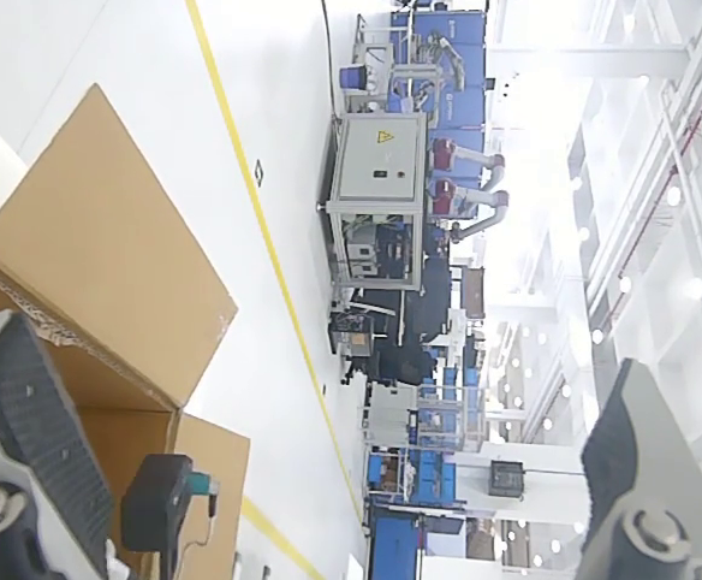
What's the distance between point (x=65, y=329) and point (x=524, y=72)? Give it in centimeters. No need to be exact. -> Approx. 762 cm.
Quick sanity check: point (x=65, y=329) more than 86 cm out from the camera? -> No.
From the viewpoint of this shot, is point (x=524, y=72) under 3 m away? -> No.
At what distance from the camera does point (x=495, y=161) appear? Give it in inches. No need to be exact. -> Approx. 226 in.
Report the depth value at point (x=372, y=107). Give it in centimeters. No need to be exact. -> Approx. 580 cm.
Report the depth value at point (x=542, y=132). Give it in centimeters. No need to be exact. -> Approx. 755 cm.
